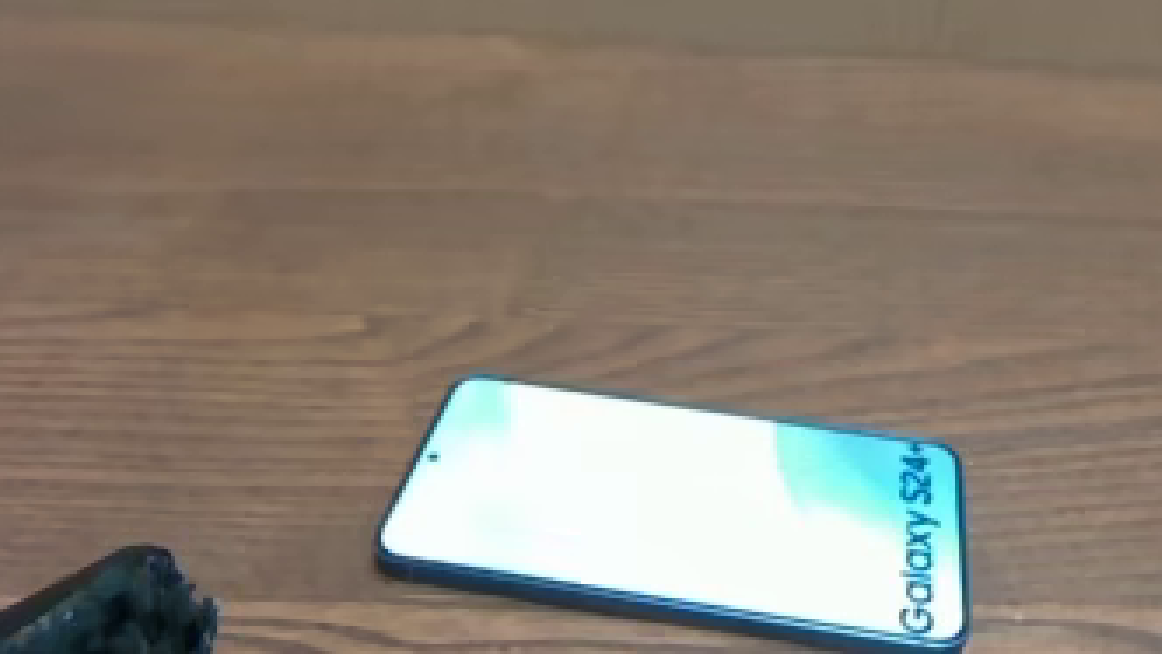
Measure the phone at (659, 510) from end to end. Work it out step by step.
Real span ≈ 15.7 cm
Edge pixels: (409, 473), (963, 555)
Span in the image = sqrt((963 - 409)^2 + (555 - 473)^2) = 560 px
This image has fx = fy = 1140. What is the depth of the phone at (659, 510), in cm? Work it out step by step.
Depth = focal length * real span / span in the image = 1140 * 15.7 / 560 = 32.0 cm
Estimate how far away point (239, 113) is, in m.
0.52
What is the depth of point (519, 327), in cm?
39.8
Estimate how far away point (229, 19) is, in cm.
60.7
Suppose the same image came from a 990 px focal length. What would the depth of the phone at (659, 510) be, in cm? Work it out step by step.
Depth = focal length * real span / span in the image = 990 * 15.7 / 560 = 27.8 cm
